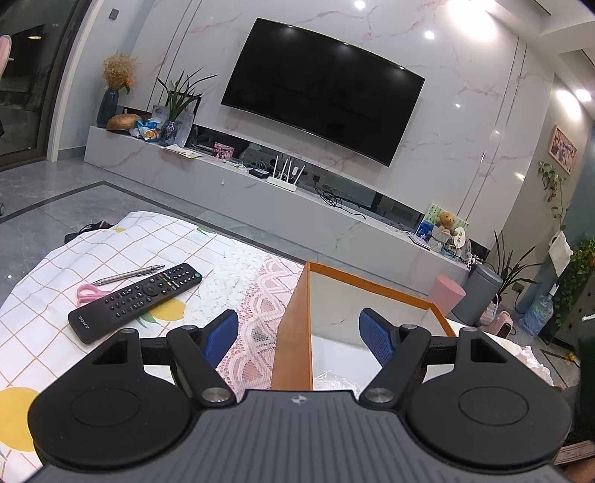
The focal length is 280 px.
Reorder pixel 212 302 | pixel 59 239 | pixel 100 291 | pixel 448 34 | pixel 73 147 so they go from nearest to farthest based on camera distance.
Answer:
pixel 100 291 < pixel 212 302 < pixel 59 239 < pixel 448 34 < pixel 73 147

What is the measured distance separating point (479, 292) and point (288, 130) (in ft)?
5.425

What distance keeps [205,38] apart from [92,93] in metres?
0.973

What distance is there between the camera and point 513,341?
5.394 ft

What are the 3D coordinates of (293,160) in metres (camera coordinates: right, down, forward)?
(-0.032, -0.582, 1.765)

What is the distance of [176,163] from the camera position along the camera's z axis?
160.2cm

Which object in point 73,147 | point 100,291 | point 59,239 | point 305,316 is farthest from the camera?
point 73,147

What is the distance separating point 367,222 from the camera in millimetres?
1685

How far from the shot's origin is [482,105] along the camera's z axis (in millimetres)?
1484

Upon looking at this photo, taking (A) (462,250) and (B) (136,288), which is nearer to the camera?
(B) (136,288)

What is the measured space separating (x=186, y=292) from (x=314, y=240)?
4.517 ft

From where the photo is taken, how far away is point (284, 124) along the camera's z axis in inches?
66.43

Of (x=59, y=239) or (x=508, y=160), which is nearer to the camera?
(x=59, y=239)

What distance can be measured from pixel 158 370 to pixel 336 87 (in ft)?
5.614

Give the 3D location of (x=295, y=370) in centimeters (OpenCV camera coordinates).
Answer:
(-0.3, 9.4, 20.3)

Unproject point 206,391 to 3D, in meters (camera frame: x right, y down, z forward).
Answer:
(-0.023, 0.035, 0.061)

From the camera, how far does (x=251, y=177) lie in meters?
1.609

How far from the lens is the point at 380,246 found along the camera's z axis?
1.702m

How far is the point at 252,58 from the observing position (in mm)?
1443

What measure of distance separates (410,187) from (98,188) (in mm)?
2040

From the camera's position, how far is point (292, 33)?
4.461 feet

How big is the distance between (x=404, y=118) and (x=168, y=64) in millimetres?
1698
